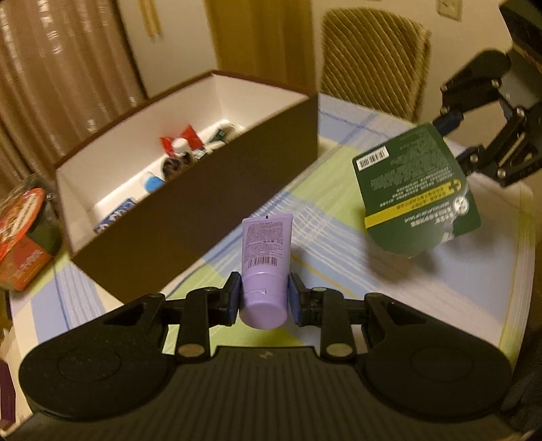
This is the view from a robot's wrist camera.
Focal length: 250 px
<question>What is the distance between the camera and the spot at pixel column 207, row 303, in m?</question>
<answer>0.105 m from the camera.</answer>
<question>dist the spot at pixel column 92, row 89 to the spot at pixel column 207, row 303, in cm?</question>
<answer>Estimated: 144.8 cm.</answer>
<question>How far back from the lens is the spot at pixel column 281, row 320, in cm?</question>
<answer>It's 13.2 cm away.</answer>
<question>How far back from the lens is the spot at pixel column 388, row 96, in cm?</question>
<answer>Maybe 75.3 cm.</answer>
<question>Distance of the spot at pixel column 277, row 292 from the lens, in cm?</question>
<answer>It's roughly 13.4 cm from the lens.</answer>
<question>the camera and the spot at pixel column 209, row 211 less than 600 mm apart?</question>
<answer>Yes.</answer>
